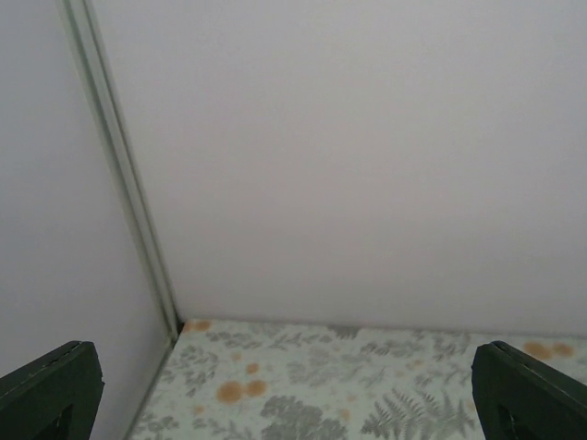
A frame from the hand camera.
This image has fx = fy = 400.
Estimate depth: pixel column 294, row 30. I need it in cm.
The camera is 47.2 cm from pixel column 294, row 30.
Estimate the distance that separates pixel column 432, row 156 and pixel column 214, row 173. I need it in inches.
approx 12.0 in
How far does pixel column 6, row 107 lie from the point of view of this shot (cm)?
About 39.4 cm.
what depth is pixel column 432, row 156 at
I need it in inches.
20.9 in from the camera.
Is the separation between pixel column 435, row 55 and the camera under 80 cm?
yep
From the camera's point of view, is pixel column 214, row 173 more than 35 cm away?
yep
